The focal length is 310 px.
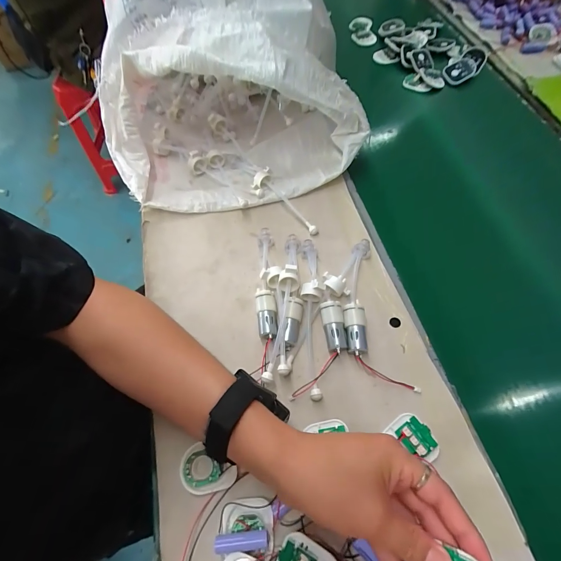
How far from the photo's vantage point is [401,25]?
28.86 inches

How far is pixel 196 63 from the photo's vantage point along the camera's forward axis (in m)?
0.381

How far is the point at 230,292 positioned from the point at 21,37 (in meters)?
1.427

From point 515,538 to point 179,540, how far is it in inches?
12.48

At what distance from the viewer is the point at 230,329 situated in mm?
403

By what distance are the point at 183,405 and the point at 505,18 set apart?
106.1 centimetres

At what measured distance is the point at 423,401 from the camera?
34.6cm

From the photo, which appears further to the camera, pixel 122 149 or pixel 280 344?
pixel 122 149

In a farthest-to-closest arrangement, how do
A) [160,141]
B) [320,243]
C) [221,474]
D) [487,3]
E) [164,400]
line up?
[487,3] > [160,141] > [320,243] > [221,474] > [164,400]

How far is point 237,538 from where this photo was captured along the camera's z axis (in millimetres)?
287

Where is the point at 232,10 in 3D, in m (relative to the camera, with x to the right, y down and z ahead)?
(-0.065, -0.367, 0.421)

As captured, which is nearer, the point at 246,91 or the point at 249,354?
the point at 249,354

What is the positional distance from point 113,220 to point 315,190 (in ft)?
5.528

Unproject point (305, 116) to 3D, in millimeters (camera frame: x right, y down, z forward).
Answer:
(49, -320, 602)

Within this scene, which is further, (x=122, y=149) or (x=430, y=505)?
(x=122, y=149)

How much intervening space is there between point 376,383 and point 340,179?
31.5 cm

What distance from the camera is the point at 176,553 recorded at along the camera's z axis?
0.966 ft

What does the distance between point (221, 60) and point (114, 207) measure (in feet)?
5.484

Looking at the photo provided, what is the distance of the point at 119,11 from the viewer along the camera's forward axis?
19.50 inches

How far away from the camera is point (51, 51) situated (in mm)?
1121

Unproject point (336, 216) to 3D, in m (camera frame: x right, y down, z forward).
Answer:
(0.086, -0.098, 0.476)

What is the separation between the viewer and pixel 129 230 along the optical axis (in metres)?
1.824

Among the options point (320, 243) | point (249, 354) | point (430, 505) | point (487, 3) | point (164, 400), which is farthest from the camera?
point (487, 3)
